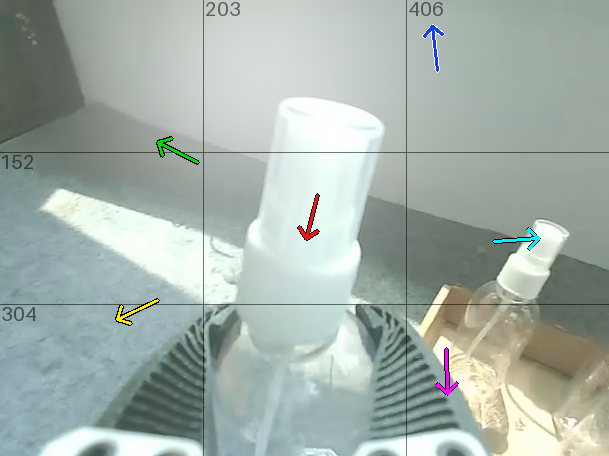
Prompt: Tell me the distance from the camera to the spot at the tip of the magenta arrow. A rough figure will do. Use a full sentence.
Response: The depth at the spot at the tip of the magenta arrow is 3 inches.

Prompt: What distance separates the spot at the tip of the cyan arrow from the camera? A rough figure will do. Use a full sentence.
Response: The spot at the tip of the cyan arrow appears at a camera distance of 9 inches.

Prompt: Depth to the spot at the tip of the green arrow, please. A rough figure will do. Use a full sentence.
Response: The distance from the camera to the spot at the tip of the green arrow is 23 inches.

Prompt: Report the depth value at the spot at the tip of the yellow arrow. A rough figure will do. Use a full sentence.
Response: From the viewpoint of this photo, the spot at the tip of the yellow arrow is 14 inches away.

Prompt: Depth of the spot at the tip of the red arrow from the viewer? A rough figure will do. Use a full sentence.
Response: The photo places the spot at the tip of the red arrow at a depth of 3 inches.

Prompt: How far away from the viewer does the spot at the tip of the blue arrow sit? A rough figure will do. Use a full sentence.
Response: The z-distance from the camera to the spot at the tip of the blue arrow is 14 inches.

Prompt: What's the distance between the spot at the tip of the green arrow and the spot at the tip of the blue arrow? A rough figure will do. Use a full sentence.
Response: The spot at the tip of the green arrow and the spot at the tip of the blue arrow are 16 inches apart.

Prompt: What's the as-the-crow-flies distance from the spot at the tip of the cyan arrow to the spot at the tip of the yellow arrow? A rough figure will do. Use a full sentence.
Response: As the crow flies, the spot at the tip of the cyan arrow to the spot at the tip of the yellow arrow is 13 inches.

